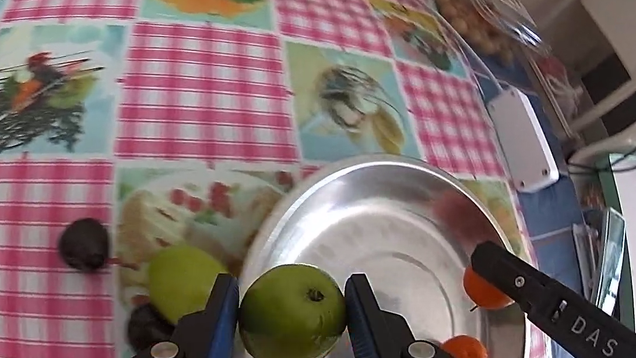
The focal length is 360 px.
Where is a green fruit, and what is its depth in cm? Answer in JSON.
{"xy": [291, 314], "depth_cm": 9.8}
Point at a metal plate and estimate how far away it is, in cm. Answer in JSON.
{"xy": [392, 219], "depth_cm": 25.7}
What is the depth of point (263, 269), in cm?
18.0
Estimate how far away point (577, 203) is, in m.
0.402
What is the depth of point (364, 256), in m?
0.239
